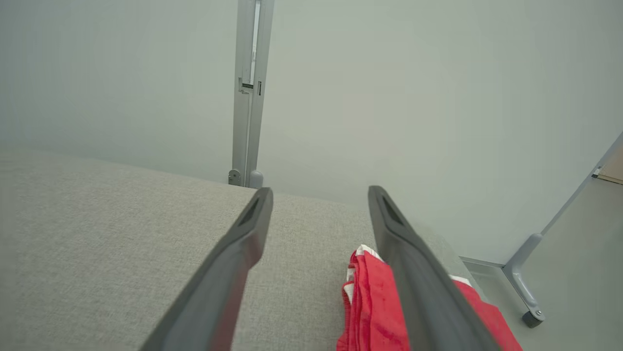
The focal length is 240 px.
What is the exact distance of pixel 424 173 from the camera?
60.6cm

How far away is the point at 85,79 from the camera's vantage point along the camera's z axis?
533 millimetres

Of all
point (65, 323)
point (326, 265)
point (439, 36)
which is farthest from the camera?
point (439, 36)

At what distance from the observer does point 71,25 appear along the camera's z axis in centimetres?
48.6

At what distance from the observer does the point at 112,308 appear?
213 mm

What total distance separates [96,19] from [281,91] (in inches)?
16.45

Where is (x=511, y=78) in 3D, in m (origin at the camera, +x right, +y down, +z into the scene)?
(0.421, -0.203, 0.483)

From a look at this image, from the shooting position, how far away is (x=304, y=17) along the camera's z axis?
455 millimetres

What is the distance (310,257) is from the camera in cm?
31.4

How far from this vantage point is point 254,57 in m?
0.50

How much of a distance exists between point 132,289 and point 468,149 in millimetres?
672

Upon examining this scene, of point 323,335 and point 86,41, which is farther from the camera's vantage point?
point 86,41

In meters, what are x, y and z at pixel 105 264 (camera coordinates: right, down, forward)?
(-0.213, 0.093, 0.243)

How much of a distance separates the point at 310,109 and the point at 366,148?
0.542 ft

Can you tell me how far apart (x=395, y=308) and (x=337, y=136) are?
16.61 inches

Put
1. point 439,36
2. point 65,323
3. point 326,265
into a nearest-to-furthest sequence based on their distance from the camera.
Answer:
1. point 65,323
2. point 326,265
3. point 439,36

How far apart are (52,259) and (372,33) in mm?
573

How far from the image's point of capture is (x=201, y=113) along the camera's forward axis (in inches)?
21.92

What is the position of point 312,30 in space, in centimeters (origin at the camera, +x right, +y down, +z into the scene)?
(0.5, -28.4, 46.6)

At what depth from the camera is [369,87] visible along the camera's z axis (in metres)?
0.52

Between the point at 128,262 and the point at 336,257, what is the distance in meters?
0.24

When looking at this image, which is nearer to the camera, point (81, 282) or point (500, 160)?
point (81, 282)

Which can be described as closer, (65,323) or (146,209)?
(65,323)
